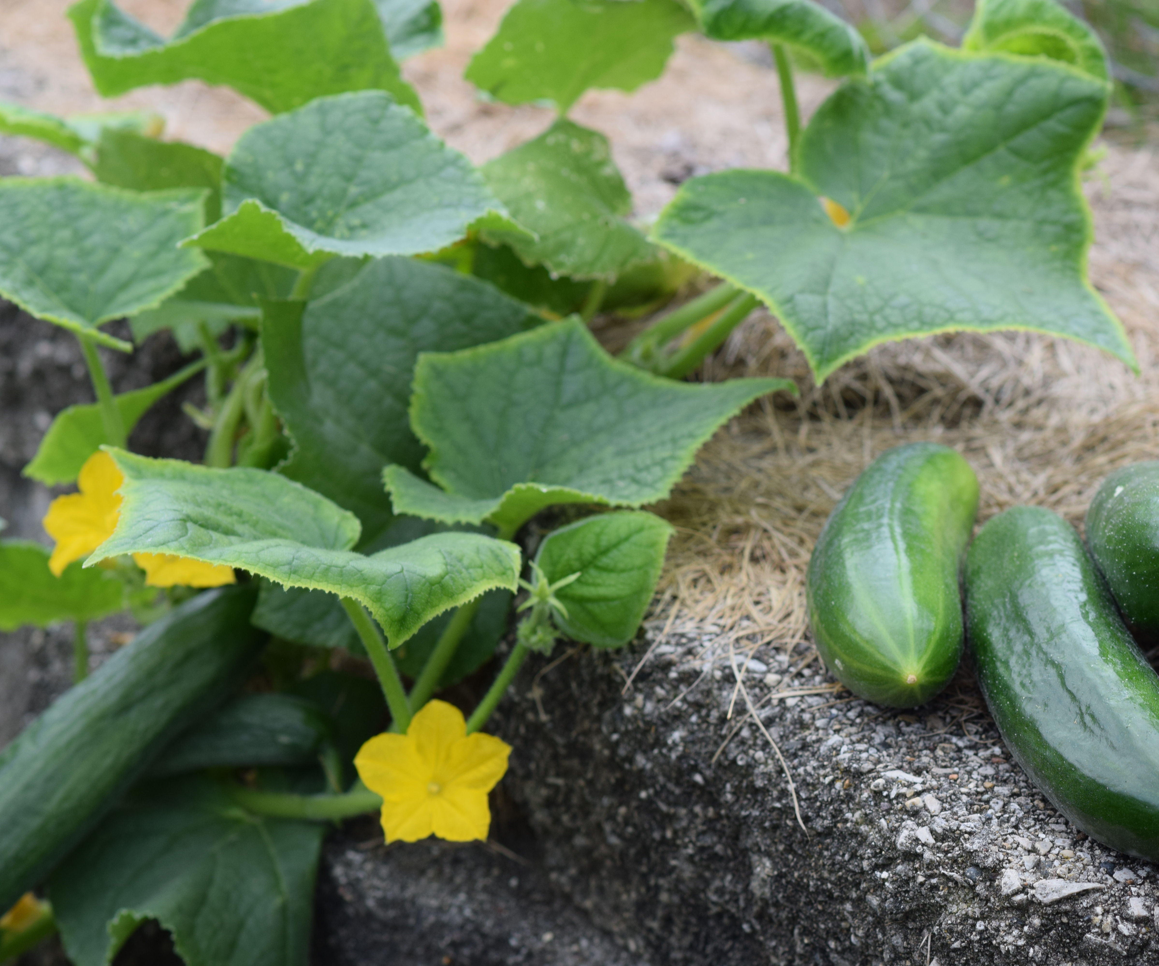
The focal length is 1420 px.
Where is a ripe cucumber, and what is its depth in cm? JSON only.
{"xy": [894, 575], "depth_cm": 42.6}
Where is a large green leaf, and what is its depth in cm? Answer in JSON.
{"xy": [916, 207], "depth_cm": 51.3}
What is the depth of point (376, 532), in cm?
51.9
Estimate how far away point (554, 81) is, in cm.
59.6
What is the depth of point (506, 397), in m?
0.517
